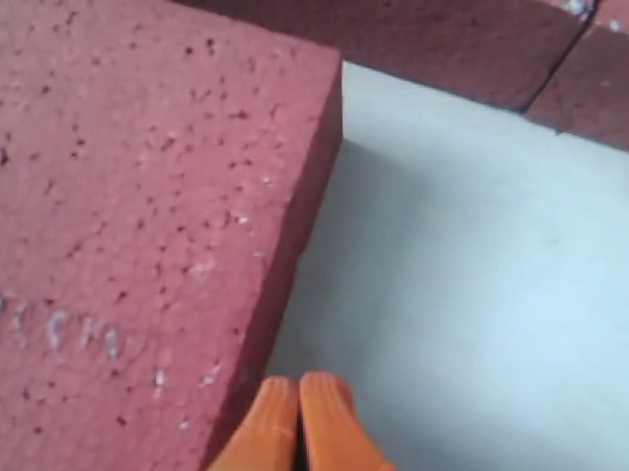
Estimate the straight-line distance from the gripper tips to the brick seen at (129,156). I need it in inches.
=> 2.5 inches.
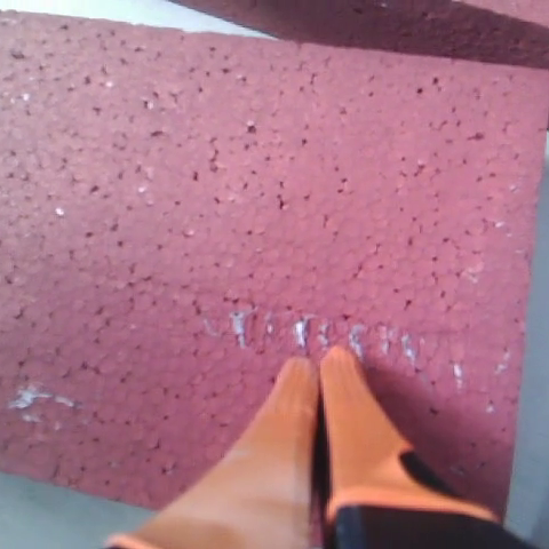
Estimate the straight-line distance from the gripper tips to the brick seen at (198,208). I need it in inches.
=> 2.0 inches.
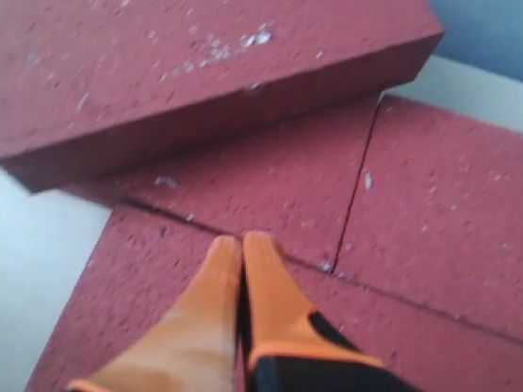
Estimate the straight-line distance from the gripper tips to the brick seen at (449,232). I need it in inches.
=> 7.1 inches.
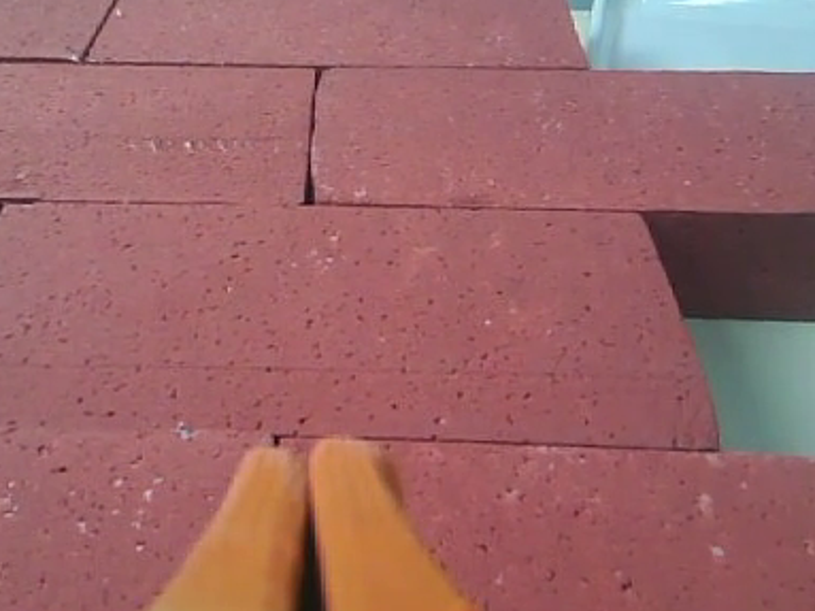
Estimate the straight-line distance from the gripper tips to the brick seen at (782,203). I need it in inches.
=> 12.9 inches.
